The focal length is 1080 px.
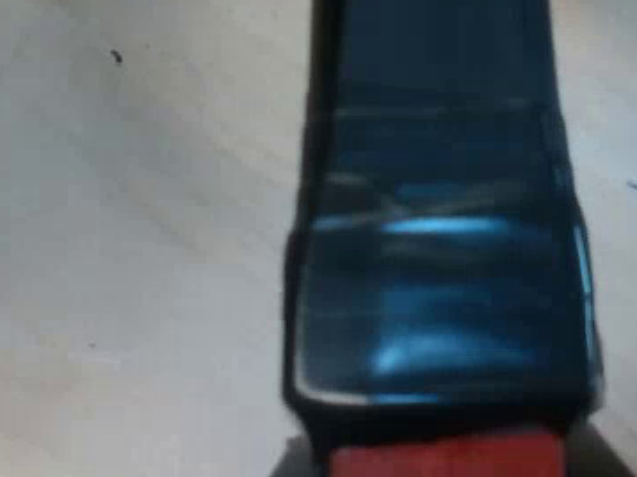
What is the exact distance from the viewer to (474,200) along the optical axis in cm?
9.0

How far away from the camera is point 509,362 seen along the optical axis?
86 mm

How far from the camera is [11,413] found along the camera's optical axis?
0.249 metres

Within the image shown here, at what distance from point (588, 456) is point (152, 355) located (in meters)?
0.169

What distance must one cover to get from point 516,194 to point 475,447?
0.070 feet

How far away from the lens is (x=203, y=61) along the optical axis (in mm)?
273

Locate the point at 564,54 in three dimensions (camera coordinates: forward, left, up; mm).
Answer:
(268, -61, 46)

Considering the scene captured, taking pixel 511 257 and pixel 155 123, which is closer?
pixel 511 257

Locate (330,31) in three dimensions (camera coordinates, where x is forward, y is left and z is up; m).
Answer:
(0.097, -0.001, 0.018)

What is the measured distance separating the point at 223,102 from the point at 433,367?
19.1 cm

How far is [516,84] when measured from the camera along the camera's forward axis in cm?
9.3

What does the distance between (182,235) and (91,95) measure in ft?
0.141

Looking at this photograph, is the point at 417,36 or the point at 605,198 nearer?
the point at 417,36

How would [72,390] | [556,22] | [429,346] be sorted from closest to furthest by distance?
[429,346] < [72,390] < [556,22]

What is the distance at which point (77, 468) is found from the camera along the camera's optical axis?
0.802 ft

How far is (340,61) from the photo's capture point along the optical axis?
9.5cm

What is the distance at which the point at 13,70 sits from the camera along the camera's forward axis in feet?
0.904

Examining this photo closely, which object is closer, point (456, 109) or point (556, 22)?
point (456, 109)

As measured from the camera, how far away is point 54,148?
26.9cm

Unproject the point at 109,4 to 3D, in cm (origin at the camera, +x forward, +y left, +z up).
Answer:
(28.0, 5.2, 5.8)

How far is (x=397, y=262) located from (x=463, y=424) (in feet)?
0.047

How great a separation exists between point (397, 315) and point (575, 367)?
0.015 metres

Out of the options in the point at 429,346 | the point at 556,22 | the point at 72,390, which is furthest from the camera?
the point at 556,22
